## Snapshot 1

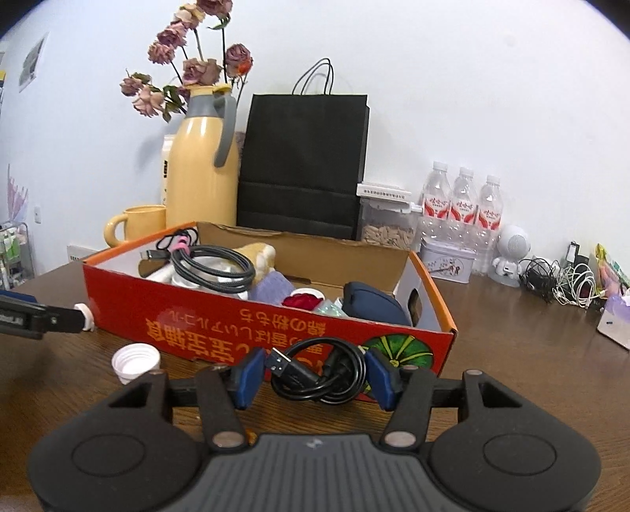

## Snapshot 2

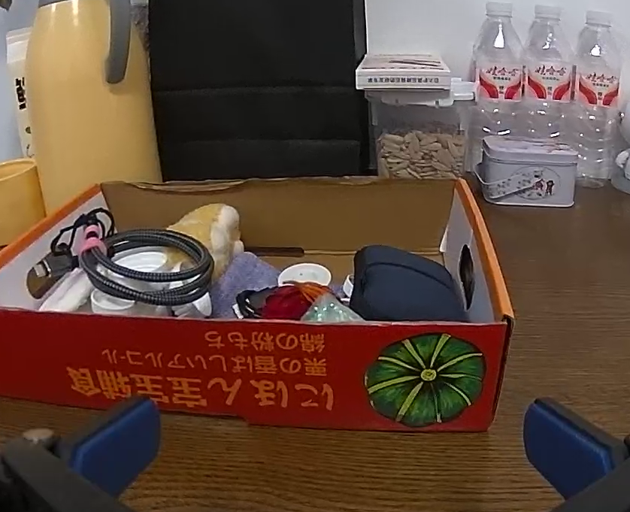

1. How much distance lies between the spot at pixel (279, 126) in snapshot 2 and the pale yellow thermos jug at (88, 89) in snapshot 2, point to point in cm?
22.3
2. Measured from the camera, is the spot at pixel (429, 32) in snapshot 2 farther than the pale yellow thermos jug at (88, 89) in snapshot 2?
yes
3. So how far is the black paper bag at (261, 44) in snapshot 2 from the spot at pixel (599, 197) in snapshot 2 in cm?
43.6
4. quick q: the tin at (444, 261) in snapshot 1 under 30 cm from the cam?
no
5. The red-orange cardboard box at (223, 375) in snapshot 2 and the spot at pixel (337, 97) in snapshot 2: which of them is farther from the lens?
spot at pixel (337, 97) in snapshot 2
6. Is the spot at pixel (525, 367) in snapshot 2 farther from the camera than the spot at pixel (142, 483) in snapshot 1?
yes
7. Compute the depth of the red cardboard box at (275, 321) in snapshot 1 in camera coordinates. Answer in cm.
19.1
